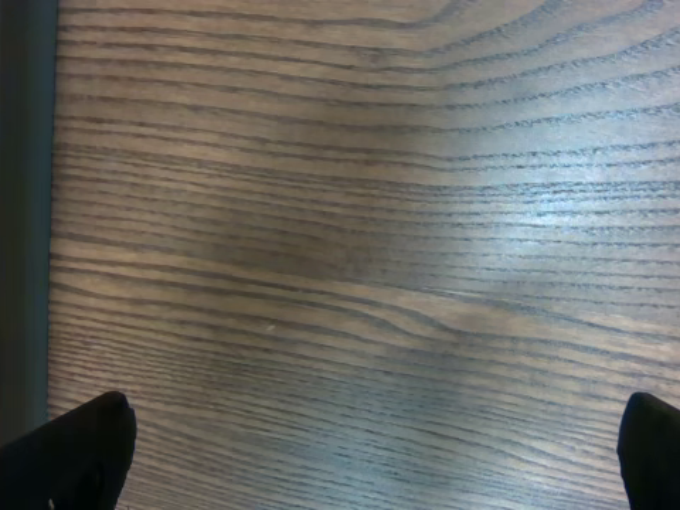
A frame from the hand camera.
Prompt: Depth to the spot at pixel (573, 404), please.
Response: 0.168m

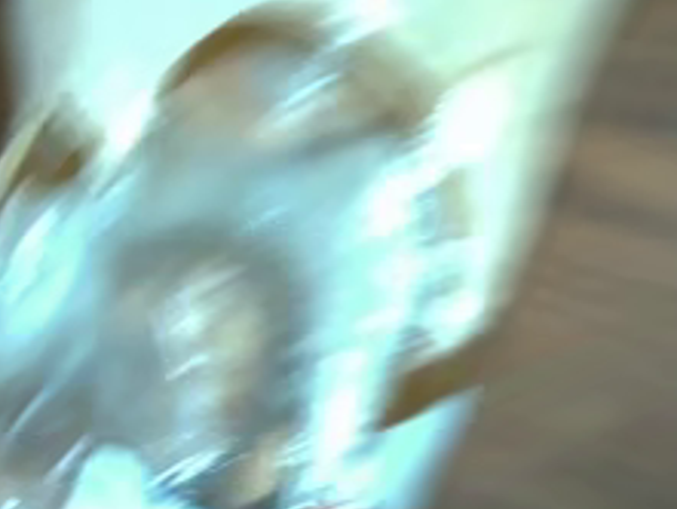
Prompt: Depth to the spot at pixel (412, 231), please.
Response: 0.182m

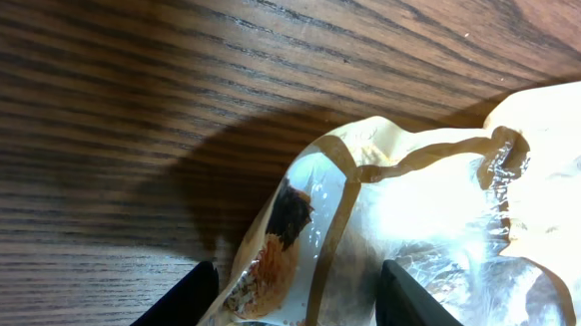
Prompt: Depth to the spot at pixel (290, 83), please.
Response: 0.085m

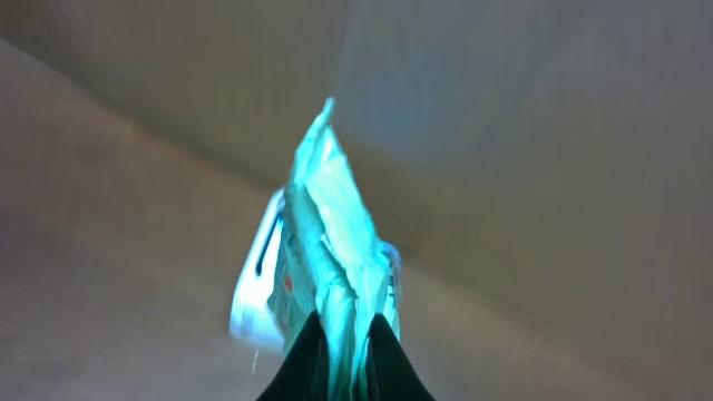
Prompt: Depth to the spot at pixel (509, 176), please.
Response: 0.320m

